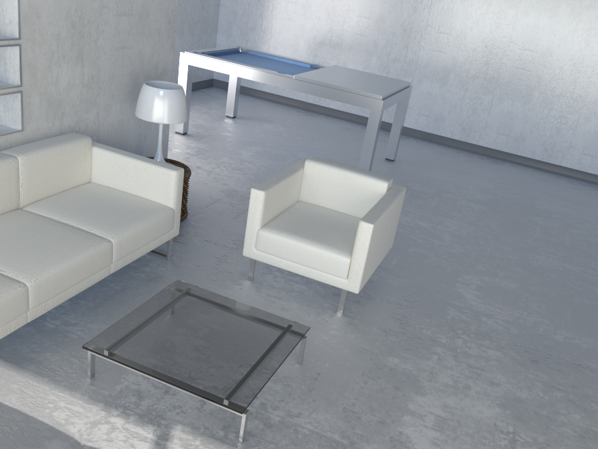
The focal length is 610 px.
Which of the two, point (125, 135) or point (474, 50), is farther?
point (474, 50)

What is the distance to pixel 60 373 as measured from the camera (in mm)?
2700

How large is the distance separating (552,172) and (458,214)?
253cm

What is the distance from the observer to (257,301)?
3.51 meters

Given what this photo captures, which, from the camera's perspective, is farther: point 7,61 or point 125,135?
point 125,135

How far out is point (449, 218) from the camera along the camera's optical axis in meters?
5.27

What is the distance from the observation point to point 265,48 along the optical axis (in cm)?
820

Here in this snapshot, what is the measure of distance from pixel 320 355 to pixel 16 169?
1862mm

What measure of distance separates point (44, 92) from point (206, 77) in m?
5.05

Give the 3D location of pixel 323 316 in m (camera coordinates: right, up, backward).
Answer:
(0.14, -0.53, -3.47)

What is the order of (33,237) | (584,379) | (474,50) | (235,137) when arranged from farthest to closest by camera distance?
(474,50), (235,137), (584,379), (33,237)

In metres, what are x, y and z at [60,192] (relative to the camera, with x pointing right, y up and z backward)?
(-1.39, 0.19, -3.58)

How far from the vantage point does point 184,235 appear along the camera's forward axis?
4154 millimetres

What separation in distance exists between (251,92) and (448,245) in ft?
15.2

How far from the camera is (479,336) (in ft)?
11.6

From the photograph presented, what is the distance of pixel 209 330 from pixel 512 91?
18.5 feet

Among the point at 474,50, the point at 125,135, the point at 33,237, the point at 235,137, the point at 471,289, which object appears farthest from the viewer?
the point at 474,50

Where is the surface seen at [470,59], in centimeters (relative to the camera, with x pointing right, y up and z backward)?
(205, 197, -725)

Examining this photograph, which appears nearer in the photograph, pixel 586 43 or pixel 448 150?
pixel 586 43

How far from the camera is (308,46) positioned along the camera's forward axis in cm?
796

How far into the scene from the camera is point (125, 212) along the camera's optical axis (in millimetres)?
3438

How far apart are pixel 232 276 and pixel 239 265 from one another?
0.16 m

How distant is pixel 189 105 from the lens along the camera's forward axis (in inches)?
246
